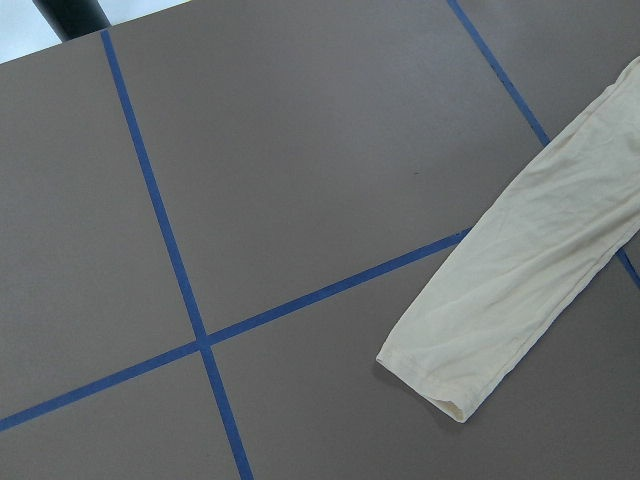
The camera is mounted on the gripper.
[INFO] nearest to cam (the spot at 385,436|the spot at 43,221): spot at 385,436
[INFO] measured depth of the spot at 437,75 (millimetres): 521
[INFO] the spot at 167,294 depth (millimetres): 443
